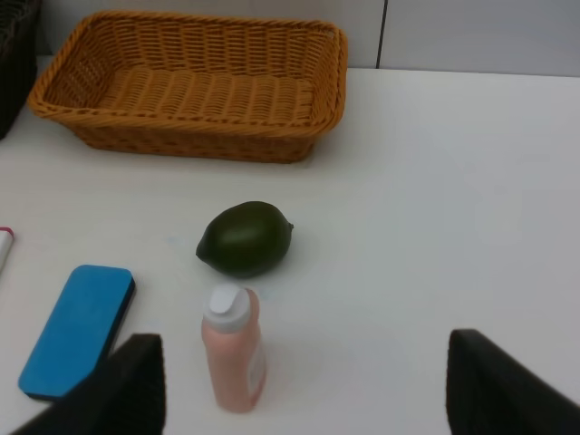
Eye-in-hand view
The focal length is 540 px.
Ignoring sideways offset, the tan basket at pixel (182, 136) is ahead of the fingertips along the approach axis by 39.1 centimetres.
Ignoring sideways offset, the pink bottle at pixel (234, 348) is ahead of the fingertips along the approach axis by 16.1 centimetres.
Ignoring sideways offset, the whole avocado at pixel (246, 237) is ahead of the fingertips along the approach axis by 28.5 centimetres.
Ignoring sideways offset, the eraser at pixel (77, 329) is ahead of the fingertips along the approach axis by 24.0 centimetres.
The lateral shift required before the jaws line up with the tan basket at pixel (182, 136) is 9.9 centimetres left.
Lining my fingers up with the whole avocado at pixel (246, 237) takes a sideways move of 3.6 centimetres left.
